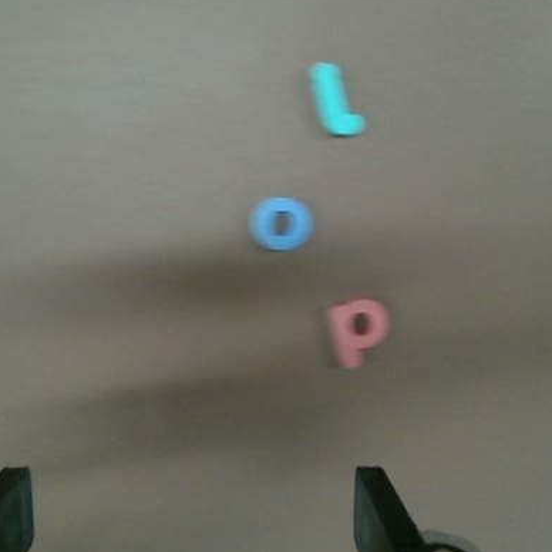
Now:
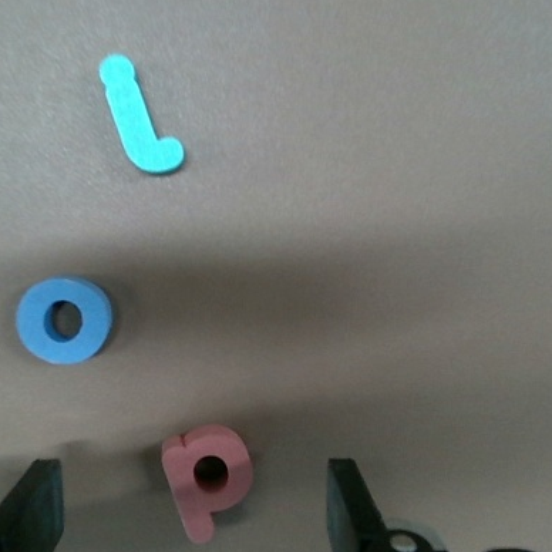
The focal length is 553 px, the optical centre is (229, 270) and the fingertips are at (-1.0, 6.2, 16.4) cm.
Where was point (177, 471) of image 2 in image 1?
[336, 320]
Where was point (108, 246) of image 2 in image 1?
[310, 178]
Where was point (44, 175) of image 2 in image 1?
[269, 133]
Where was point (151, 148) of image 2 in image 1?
[342, 120]
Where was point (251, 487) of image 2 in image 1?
[388, 334]
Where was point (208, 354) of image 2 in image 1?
[365, 251]
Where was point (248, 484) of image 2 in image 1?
[387, 332]
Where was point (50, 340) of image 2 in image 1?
[270, 235]
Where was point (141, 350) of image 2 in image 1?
[323, 245]
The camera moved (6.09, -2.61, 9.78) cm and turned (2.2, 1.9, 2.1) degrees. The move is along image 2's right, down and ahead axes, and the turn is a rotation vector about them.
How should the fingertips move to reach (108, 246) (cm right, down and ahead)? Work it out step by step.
Match in image 1: (310, 178)
Lens distortion: small
Corrected for the turn = (310, 178) rotated by (-2.2, -1.9, -2.1) degrees = (288, 197)
Disparity in x = 288 - 108 = 180 px
Pixels from centre = 288 - 229 = 59 px
Depth = (focal length · move right - pixels from centre · move ahead) / disparity = (553 · 6.09 - 59 · 9.78) / 180 = (3367.77 - 577.02) / 180 = 2790.75 / 180 = 15.5 cm
Right of the camera = (x - centre x) · depth / focal length = (108 - 229) · 15.5 / 553 = -3.4 cm
Down from the camera = (y - centre y) · depth / focal length = (246 - 270) · 15.5 / 553 = -0.7 cm
Offset = (right, down, depth) - fingertips = (-3.4, -0.7, 15.5) - (-1.0, 6.2, 16.4) = (-2.4, -6.9, -0.9) cm
Between the fingers? no
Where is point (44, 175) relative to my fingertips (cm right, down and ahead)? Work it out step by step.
Match in image 1: (269, 133)
Lens distortion: small
Corrected for the turn = (269, 133) rotated by (-2.2, -1.9, -2.1) degrees = (246, 155)
Disparity in x = 246 - 44 = 202 px
Pixels from centre = 246 - 229 = 17 px
Depth = (focal length · move right - pixels from centre · move ahead) / disparity = (553 · 6.09 - 17 · 9.78) / 202 = (3367.77 - 166.26) / 202 = 3201.51 / 202 = 15.8 cm
Right of the camera = (x - centre x) · depth / focal length = (44 - 229) · 15.8 / 553 = -5.3 cm
Down from the camera = (y - centre y) · depth / focal length = (175 - 270) · 15.8 / 553 = -2.7 cm
Offset = (right, down, depth) - fingertips = (-5.3, -2.7, 15.8) - (-1.0, 6.2, 16.4) = (-4.3, -8.9, -0.6) cm
Between the fingers? no
